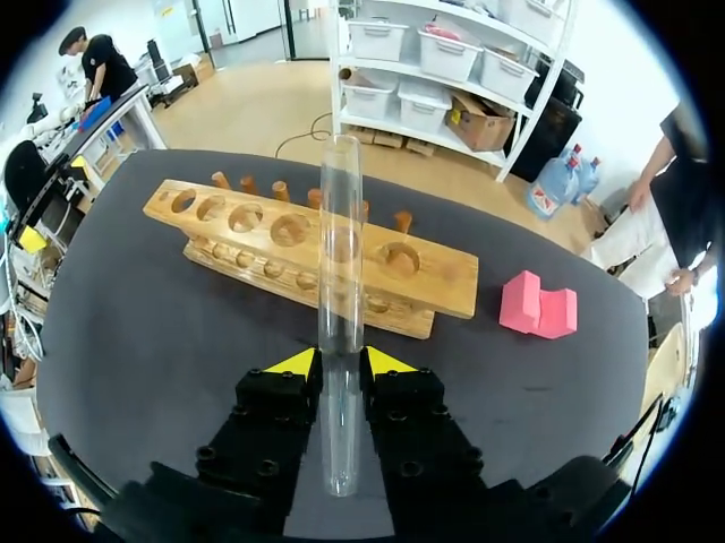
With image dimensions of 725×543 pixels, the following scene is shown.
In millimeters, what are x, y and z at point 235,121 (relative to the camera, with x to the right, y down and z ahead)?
(-974, -1229, 1644)

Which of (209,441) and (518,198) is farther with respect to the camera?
(518,198)

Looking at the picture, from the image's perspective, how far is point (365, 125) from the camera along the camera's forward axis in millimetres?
1299

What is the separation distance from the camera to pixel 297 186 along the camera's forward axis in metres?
0.249

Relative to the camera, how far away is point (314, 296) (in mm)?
184

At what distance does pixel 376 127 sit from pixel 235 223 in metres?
1.431

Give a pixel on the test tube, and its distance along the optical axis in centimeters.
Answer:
[341,249], 11.0 centimeters

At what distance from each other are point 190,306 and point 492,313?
0.284 metres

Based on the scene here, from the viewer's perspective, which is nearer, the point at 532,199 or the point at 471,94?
the point at 471,94

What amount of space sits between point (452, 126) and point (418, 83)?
0.350 metres

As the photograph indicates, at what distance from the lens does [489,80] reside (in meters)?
0.762

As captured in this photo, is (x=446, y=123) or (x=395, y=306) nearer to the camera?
(x=395, y=306)

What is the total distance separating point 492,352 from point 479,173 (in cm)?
151.2

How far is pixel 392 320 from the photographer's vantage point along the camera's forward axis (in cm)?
17.7

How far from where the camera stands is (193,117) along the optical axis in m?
1.777

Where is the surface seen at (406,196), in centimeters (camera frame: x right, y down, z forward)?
(6.3, -7.2, 24.6)

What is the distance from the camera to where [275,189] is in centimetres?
15.3

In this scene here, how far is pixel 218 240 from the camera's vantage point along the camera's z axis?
0.132 metres
